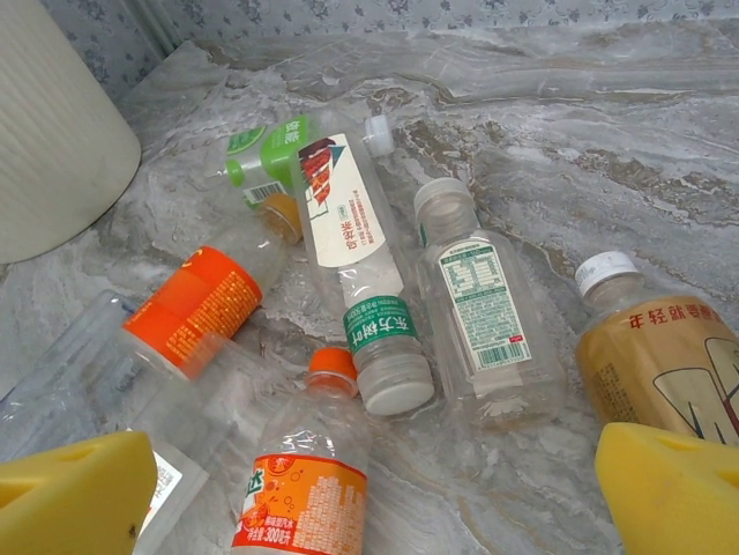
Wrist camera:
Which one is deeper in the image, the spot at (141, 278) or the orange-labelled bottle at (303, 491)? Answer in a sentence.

The spot at (141, 278) is more distant.

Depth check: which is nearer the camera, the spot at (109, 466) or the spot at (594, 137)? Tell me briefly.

Looks like the spot at (109, 466).

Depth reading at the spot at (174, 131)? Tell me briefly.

About 21.5 inches.

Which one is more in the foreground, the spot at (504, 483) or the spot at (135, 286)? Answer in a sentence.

That's the spot at (504, 483).

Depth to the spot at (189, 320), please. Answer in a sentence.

I'd estimate 11.2 inches.

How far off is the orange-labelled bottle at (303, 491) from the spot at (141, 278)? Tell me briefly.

11.1 inches

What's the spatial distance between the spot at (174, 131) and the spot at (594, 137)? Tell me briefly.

About 18.2 inches.

